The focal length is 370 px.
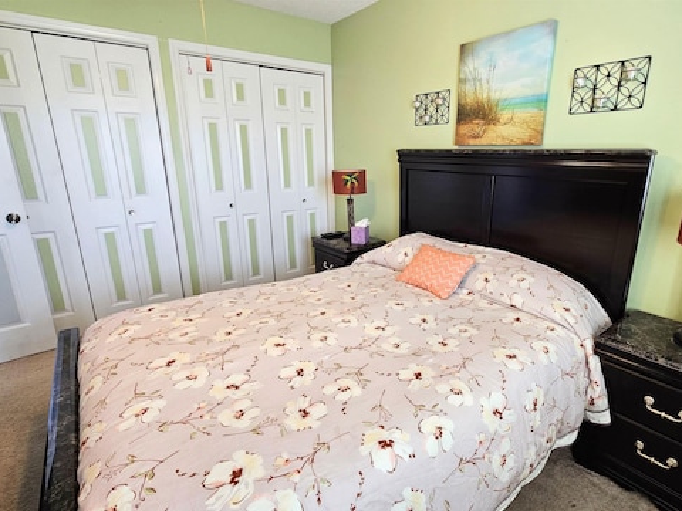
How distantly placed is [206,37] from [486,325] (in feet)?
9.61

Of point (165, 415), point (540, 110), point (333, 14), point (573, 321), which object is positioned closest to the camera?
point (165, 415)

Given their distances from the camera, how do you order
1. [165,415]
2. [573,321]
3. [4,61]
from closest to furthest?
[165,415] < [573,321] < [4,61]

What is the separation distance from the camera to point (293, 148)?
3540 millimetres

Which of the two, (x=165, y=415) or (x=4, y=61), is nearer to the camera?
(x=165, y=415)

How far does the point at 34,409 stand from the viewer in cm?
225

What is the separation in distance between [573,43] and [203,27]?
256 centimetres

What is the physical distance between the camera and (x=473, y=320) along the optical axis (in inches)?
62.7

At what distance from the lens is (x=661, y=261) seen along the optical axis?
1550mm

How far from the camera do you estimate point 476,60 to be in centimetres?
216

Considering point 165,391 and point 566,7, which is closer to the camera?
point 165,391

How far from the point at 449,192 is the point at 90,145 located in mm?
2522

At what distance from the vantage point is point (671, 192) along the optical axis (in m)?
1.49

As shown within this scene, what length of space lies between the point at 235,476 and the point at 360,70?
122 inches

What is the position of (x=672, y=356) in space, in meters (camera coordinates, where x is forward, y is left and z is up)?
(1.25, -1.25, -0.38)

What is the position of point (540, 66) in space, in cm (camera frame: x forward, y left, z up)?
(186, -107, 101)

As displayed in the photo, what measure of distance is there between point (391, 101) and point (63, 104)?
2241mm

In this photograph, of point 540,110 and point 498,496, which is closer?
point 498,496

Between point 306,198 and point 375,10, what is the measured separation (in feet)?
5.56

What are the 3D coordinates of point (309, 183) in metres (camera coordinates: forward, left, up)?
(3.69, 0.29, 0.70)

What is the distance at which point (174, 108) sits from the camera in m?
2.99

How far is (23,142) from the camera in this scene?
8.71 ft

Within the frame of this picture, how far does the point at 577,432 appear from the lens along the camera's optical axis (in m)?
1.50
